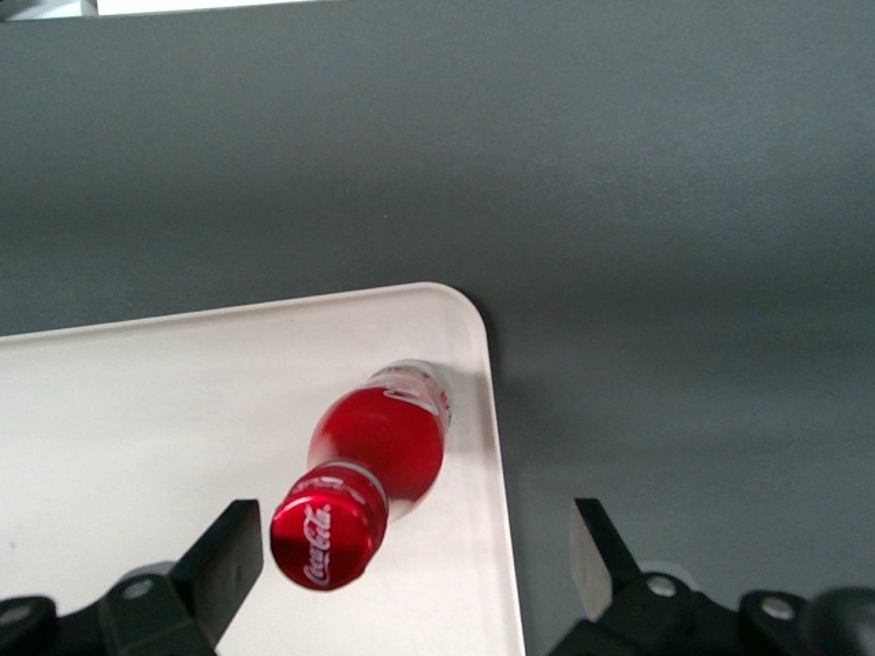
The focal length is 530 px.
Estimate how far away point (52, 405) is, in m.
0.316
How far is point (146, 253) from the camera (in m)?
0.312
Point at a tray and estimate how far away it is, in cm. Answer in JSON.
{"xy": [141, 424], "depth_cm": 31.5}
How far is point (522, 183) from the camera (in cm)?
30.4
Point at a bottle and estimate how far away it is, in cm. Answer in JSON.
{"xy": [375, 457], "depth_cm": 17.1}
